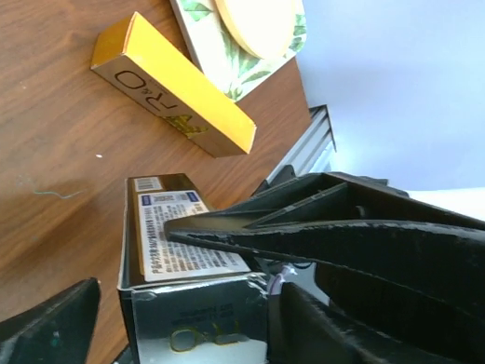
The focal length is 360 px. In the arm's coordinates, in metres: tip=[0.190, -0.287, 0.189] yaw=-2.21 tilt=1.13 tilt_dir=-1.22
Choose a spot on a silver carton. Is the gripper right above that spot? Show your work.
Silver carton: pixel (188, 279)
Going straight down, the gripper lands at: (188, 285)
Error right in the image ≈ -0.020 m
Error up in the image ≈ 0.006 m
Image right, in the arm's axes = (cos(yaw), sin(yaw)) = (cos(-2.21), sin(-2.21)) = (-0.597, -0.803)
Image up, in the arm's axes = (-sin(yaw), cos(yaw)) = (0.803, -0.597)
Move = error right × image right + error up × image up = -0.020 × (-0.597, -0.803) + 0.006 × (0.803, -0.597) = (0.017, 0.012) m
New position = tip + move = (0.190, -0.287) + (0.017, 0.012) = (0.207, -0.275) m
Distance to move = √(0.017² + 0.012²) = 0.021 m
Lined up (within 0.02 m)? 0.021 ≥ 0.02, so no
